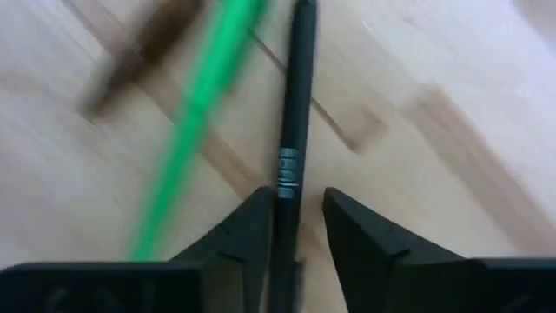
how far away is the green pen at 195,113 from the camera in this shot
0.091 metres

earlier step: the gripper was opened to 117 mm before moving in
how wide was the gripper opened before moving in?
117 mm

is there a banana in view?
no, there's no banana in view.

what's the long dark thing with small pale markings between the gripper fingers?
a thin black stick, maybe a pen

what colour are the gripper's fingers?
black

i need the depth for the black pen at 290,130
0.091 metres

